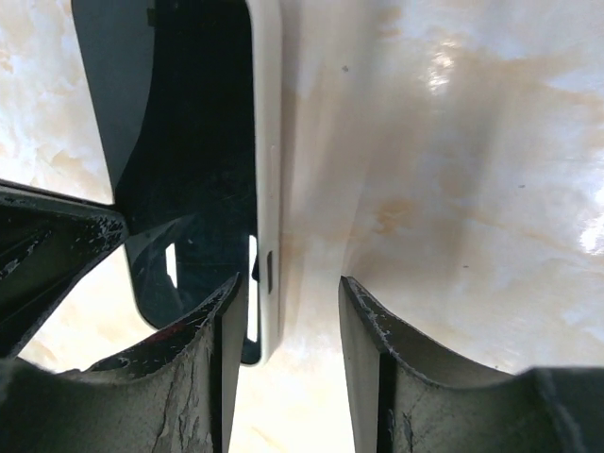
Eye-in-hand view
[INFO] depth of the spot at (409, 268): 140 mm
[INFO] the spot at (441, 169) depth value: 123 mm
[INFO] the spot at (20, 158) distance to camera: 207 mm
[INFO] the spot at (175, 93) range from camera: 145 mm
